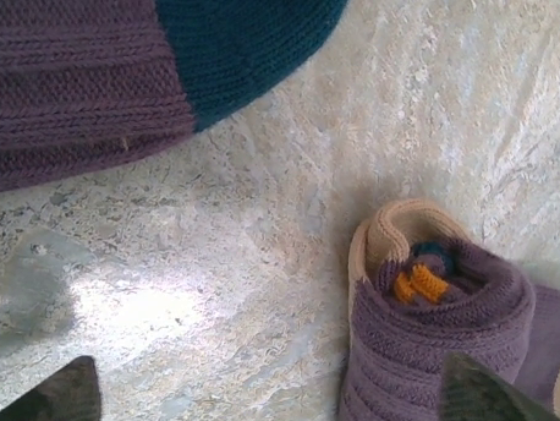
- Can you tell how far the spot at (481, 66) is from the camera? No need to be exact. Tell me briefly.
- 150 mm, roughly.
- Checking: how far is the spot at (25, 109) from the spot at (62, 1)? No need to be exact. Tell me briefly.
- ~19 mm
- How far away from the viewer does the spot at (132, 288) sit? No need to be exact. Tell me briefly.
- 112 mm.
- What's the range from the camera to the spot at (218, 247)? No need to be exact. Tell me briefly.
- Maybe 121 mm.
